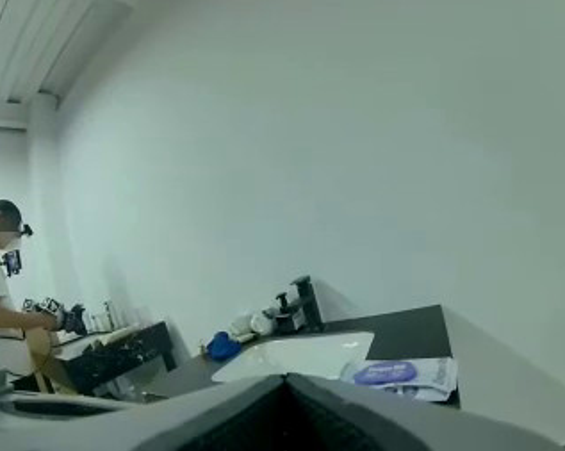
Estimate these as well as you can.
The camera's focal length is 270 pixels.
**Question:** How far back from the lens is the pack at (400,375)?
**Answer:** 0.378 meters

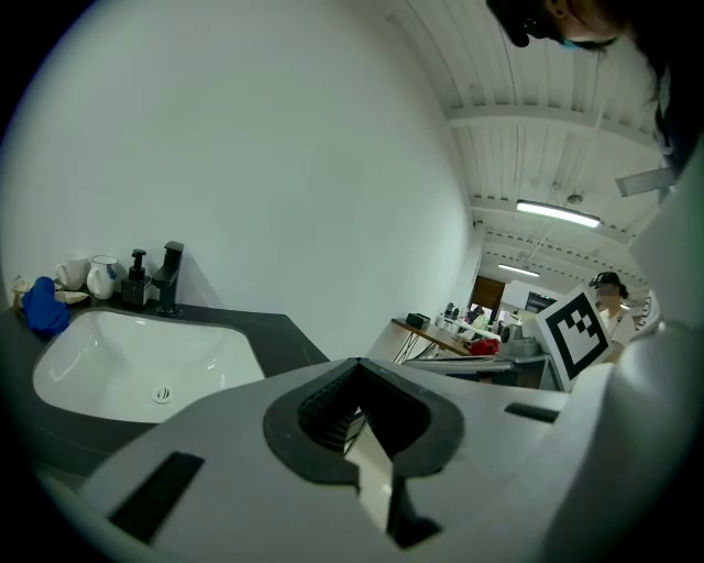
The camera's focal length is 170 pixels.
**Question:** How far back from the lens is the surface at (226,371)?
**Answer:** 0.324 meters

